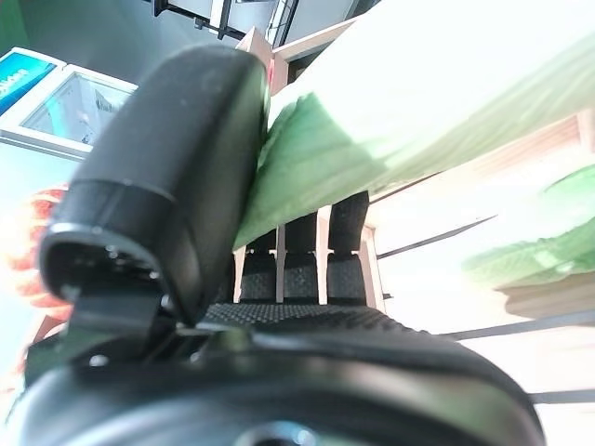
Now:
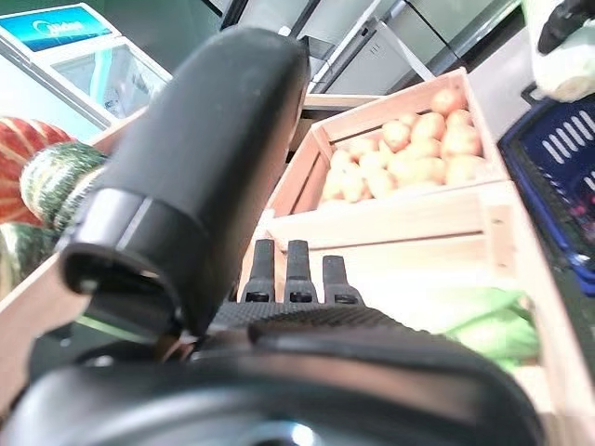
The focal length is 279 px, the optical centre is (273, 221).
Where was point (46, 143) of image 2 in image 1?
hidden
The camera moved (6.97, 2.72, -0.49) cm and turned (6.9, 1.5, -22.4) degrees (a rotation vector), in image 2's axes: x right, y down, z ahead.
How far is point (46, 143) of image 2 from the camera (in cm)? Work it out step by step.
Same point in image 1: hidden, so can't triangulate
Estimated depth ≈ 33.1 cm
